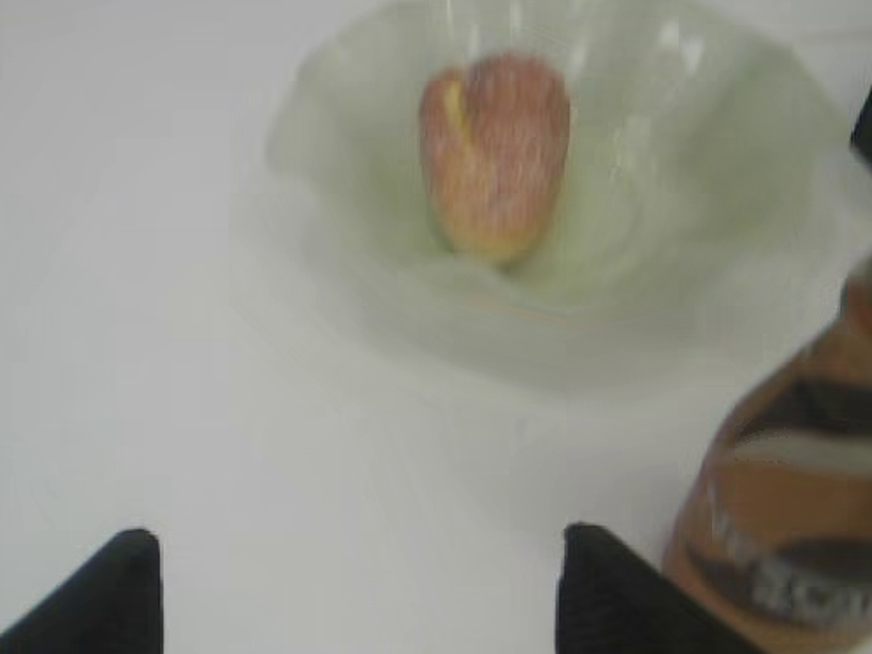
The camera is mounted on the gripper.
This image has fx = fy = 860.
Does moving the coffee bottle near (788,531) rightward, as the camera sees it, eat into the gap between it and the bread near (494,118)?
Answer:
No
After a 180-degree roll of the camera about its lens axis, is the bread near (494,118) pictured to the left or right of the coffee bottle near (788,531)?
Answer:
Right
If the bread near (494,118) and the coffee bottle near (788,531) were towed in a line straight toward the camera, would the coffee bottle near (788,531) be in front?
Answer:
Yes
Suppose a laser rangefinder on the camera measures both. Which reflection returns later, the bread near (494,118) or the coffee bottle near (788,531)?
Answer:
The bread
